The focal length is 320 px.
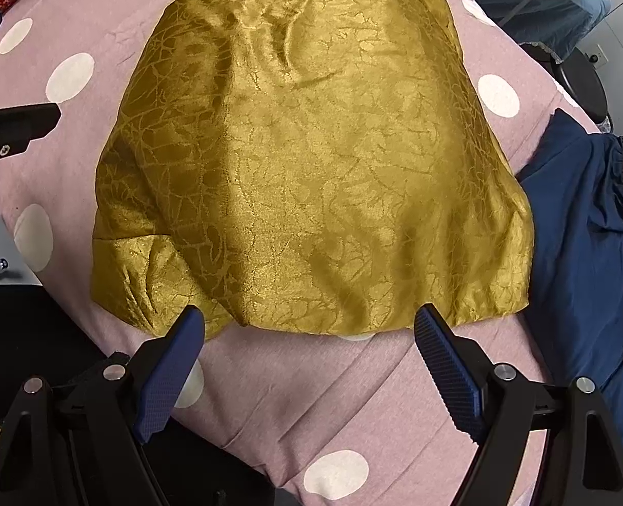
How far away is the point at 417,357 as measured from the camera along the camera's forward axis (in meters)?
0.300

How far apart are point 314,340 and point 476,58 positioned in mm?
442

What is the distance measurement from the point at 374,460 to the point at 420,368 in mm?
120

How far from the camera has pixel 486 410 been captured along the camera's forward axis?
0.218 ft

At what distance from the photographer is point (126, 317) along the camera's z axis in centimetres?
25.0

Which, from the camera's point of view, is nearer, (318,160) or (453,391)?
(453,391)

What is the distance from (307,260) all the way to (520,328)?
0.305 m

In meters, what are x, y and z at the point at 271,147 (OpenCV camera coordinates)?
(-0.022, -0.059, 0.168)

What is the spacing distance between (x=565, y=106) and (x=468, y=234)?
0.397 meters

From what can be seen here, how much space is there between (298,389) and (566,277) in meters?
0.298

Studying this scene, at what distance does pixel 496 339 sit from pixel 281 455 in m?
0.264

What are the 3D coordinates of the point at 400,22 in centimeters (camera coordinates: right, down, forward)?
(7.3, -18.3, 19.5)

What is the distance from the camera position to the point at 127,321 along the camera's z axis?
0.835ft

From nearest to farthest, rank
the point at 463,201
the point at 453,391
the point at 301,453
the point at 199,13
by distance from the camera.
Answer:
1. the point at 453,391
2. the point at 199,13
3. the point at 463,201
4. the point at 301,453

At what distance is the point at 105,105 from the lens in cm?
27.3

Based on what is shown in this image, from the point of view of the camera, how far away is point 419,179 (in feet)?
0.645

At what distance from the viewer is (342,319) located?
194 mm

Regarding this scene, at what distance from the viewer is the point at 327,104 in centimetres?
18.0

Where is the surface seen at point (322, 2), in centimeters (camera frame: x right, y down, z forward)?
(0.9, -19.0, 18.4)

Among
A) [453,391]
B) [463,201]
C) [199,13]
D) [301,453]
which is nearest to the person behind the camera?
[453,391]

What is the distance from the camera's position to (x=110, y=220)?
210 mm

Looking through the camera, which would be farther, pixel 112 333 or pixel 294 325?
pixel 112 333
